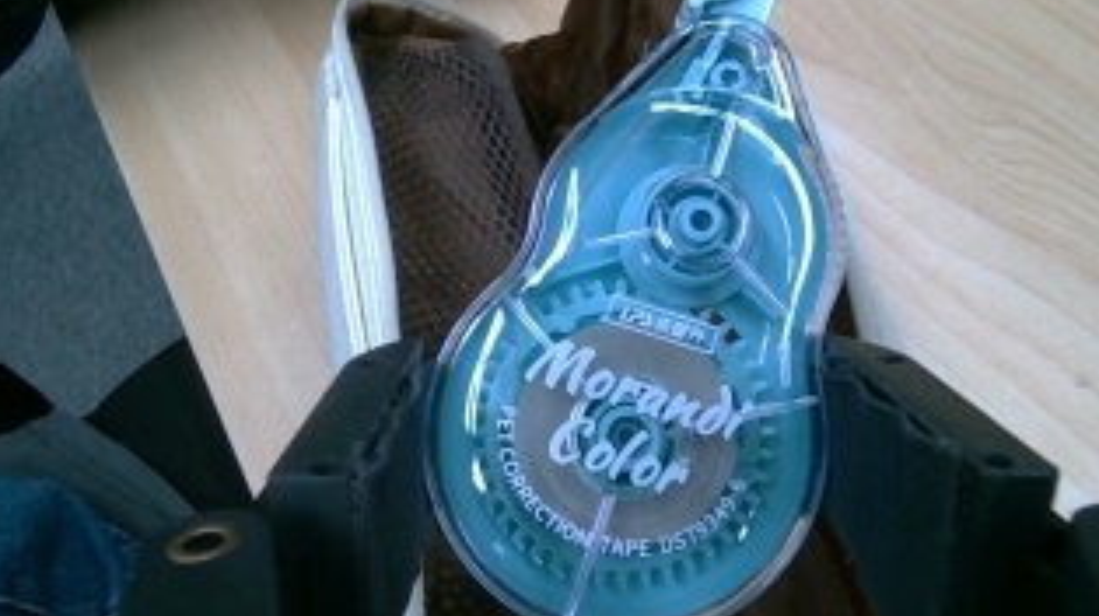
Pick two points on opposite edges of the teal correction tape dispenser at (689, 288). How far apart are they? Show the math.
Physical size ≈ 4.1 cm
Opposite edges: (506, 272), (830, 302)
Size in pixels = √((830 - 506)² + (302 - 272)²) = 325 px
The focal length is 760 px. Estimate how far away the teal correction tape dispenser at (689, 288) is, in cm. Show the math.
Depth = focal length · physical size / size in pixels = 760 · 4.1 / 325 = 9.6 cm
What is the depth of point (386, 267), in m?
0.17
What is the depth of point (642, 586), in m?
0.09
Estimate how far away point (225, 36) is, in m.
0.34
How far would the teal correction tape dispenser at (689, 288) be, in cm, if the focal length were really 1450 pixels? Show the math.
Depth = focal length · physical size / size in pixels = 1450 · 4.1 / 325 = 18.3 cm
